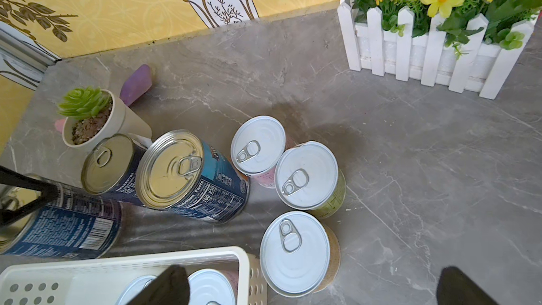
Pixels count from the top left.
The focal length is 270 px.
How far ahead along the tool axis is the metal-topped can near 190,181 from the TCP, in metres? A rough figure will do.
0.17 m.

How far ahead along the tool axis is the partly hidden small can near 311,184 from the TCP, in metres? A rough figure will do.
0.18 m.

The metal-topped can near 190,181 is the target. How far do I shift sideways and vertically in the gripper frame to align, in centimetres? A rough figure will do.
13 cm to the left; 9 cm down.

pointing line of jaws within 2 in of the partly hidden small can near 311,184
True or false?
False.

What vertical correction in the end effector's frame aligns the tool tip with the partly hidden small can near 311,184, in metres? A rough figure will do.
0.10 m down.

